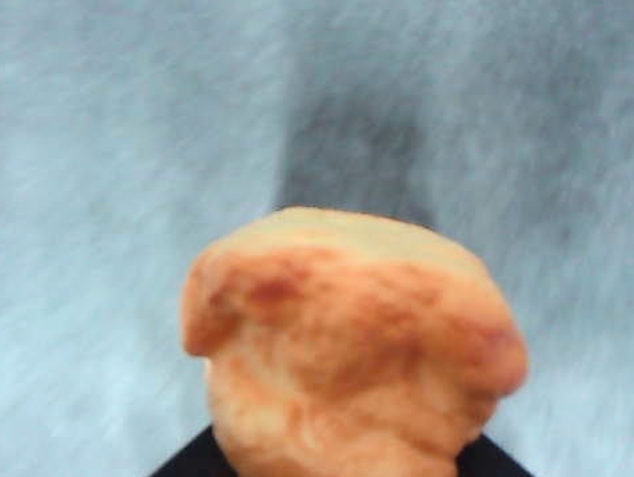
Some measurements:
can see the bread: Yep.
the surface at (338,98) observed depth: 12.2 cm.
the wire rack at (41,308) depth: Wire rack not found.
